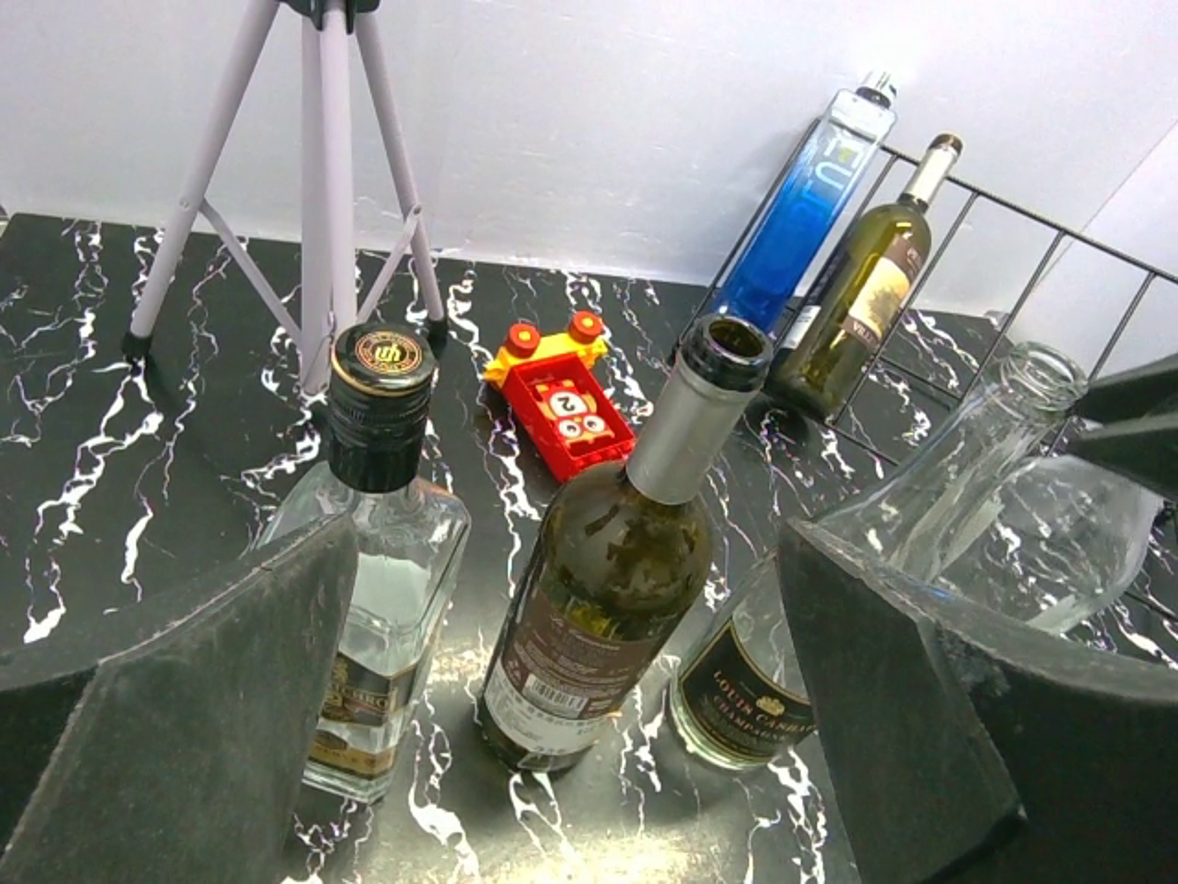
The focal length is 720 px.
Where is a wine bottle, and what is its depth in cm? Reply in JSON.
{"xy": [619, 562], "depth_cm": 27.9}
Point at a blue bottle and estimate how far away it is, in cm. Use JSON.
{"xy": [823, 174], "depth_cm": 66.0}
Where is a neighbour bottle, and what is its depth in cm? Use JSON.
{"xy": [411, 523], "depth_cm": 24.4}
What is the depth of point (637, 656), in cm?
30.9
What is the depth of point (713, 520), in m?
0.577
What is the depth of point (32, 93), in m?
0.562
